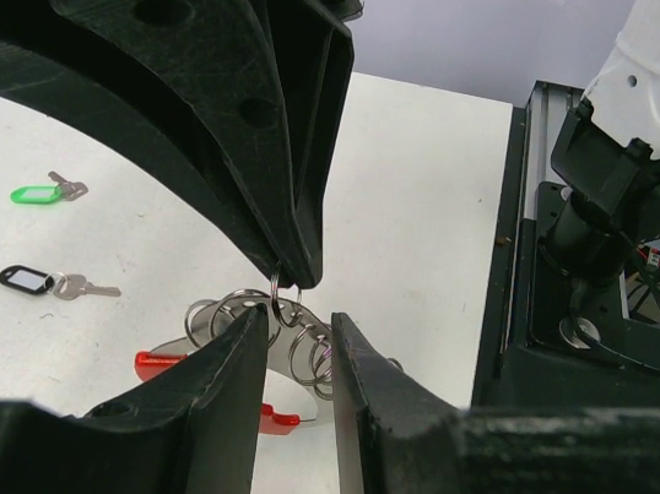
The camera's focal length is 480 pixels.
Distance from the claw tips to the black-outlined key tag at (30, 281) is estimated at 32.4 centimetres.
